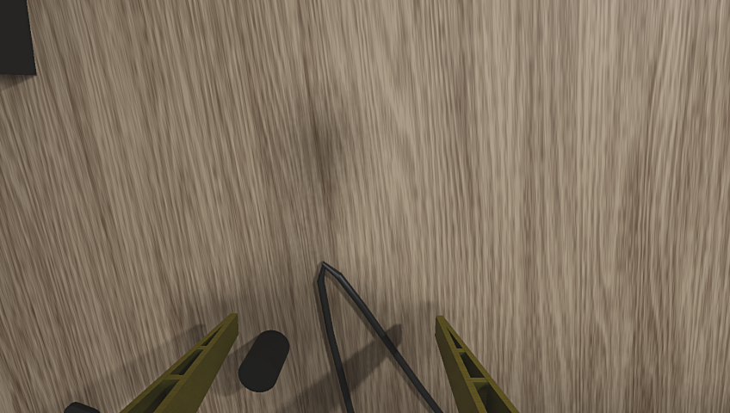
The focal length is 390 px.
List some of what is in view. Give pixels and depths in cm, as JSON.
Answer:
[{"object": "cap", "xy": [264, 361], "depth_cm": 17.4}]

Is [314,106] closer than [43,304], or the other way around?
[314,106]

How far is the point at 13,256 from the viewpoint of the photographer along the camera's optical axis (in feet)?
0.641

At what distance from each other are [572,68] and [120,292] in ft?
0.771

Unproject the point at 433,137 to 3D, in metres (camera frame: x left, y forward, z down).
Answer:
(-0.030, 0.172, -0.030)

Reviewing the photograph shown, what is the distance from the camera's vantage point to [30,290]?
0.653 ft

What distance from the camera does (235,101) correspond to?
6.83 inches

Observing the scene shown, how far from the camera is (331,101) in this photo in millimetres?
171

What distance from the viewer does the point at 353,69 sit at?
16.8cm

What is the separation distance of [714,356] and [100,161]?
305mm

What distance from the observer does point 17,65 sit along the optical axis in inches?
6.54

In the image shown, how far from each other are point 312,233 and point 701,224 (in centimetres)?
17.5

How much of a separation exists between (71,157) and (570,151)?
8.94 inches

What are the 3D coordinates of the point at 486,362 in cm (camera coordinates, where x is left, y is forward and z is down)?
(-6.0, 19.4, 7.8)

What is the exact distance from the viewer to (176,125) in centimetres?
17.7

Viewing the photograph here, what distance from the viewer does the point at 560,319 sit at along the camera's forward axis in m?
0.187
